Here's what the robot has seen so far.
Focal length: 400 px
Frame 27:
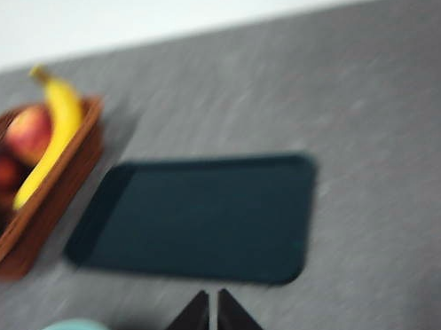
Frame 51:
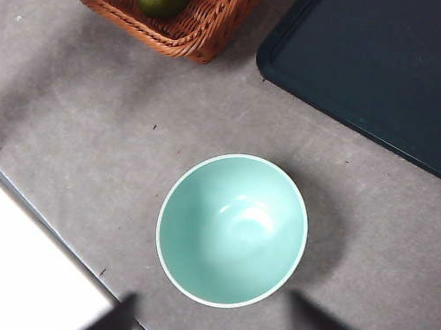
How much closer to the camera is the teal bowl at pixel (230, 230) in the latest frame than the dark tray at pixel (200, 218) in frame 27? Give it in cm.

7 cm

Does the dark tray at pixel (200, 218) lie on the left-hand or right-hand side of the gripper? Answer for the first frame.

left

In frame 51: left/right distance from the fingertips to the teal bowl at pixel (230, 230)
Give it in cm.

right by 2 cm

